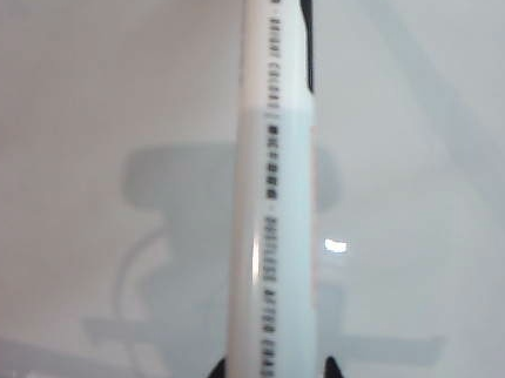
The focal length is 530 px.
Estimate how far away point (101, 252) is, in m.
0.346
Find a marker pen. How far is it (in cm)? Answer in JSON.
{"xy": [273, 176], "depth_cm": 9.3}
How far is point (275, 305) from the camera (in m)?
0.085
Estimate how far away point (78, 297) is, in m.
0.346
